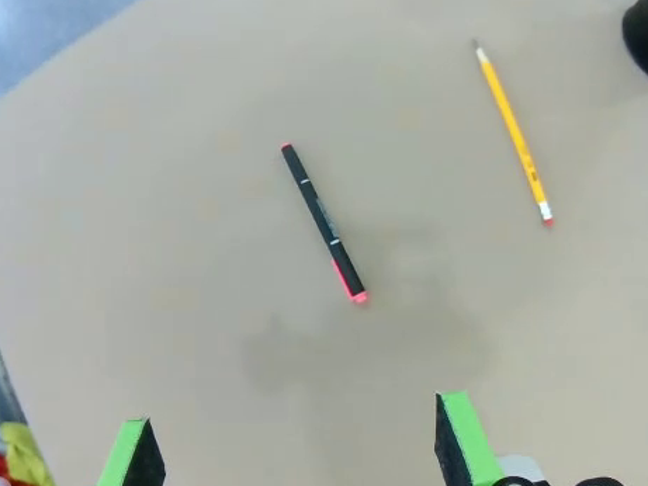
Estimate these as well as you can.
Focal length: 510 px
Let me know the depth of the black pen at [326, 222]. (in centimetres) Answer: 38.5 centimetres.
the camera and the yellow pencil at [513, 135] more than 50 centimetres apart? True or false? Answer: False.
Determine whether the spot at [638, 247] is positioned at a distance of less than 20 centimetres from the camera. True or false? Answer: False.
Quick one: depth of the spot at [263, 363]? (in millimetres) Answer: 392 millimetres.
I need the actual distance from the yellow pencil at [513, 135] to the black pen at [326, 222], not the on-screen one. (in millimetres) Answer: 162 millimetres.
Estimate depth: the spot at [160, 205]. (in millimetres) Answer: 414 millimetres.
